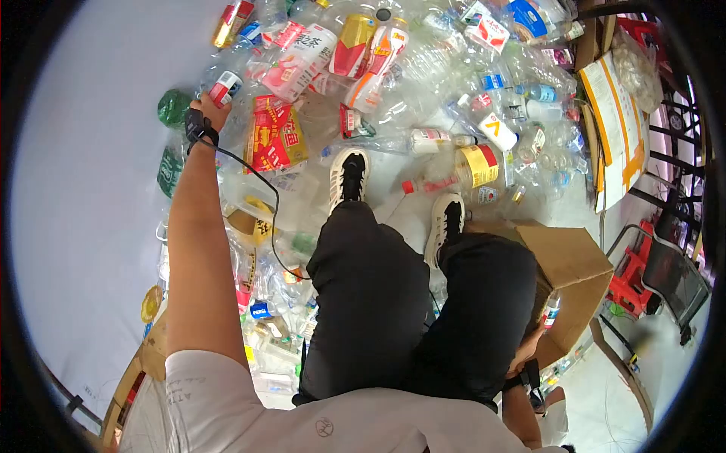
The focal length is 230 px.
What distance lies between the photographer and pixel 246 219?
0.551 m

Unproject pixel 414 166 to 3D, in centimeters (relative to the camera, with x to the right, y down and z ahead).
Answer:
(13.2, -14.3, 62.5)

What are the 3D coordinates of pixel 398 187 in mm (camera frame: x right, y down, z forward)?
(88, -87, 642)

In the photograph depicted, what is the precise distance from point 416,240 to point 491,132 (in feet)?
1.293

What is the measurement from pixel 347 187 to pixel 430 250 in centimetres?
32.4

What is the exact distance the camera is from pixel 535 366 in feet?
1.014

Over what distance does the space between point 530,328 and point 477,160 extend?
0.424 metres

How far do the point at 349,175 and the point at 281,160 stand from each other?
6.82 inches

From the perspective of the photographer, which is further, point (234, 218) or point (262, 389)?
point (262, 389)

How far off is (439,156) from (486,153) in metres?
0.138

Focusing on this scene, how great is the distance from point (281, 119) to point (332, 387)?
1.649 ft

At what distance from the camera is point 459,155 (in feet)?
2.025

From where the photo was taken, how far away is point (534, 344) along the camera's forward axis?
12.90 inches

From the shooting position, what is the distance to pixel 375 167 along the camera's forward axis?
2.047 ft

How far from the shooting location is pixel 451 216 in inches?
24.12

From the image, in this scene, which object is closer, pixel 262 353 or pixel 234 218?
pixel 234 218

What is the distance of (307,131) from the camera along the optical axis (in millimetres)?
481

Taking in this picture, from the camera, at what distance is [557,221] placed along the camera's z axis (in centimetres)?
75.2

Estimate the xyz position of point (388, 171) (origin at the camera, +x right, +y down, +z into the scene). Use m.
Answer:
(0.060, -0.128, 0.626)

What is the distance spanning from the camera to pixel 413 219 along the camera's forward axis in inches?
27.09
